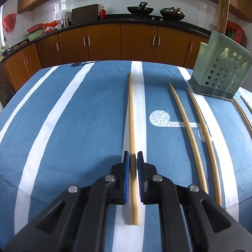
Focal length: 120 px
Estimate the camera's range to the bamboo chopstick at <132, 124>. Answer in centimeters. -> 15.7
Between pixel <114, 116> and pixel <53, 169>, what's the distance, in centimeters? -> 11.1
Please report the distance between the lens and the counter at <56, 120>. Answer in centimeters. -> 16.4
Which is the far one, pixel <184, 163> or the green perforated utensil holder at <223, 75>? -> green perforated utensil holder at <223, 75>
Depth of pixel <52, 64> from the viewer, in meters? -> 1.223
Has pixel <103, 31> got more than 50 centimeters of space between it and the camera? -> yes
